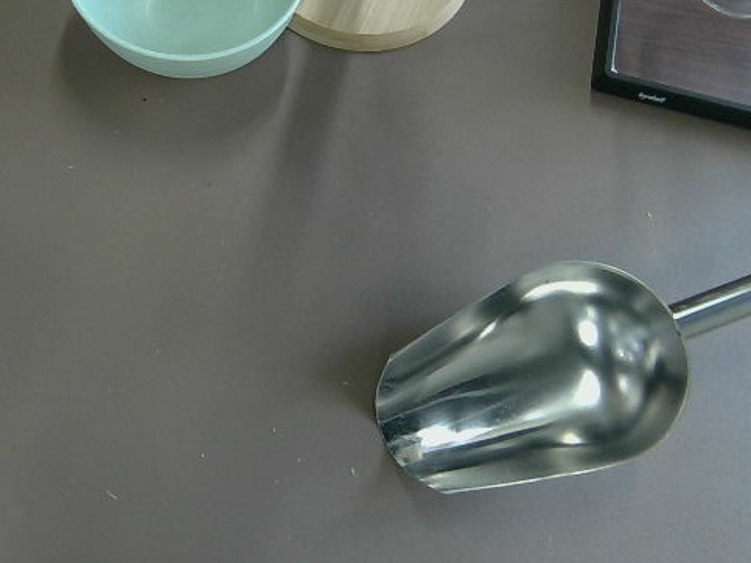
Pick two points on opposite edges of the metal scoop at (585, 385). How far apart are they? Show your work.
Real span ≈ 9.8 cm
Edges: (565, 263), (599, 467)
Apparent span = sqrt((599 - 565)^2 + (467 - 263)^2) = 207 px
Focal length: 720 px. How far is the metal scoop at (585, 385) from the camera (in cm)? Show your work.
Depth = focal length * real span / apparent span = 720 * 9.8 / 207 = 34.1 cm
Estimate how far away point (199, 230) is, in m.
0.399
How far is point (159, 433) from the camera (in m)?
0.362
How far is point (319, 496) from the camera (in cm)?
35.7
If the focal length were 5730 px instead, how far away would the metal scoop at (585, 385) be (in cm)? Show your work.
Depth = focal length * real span / apparent span = 5730 * 9.8 / 207 = 271.3 cm
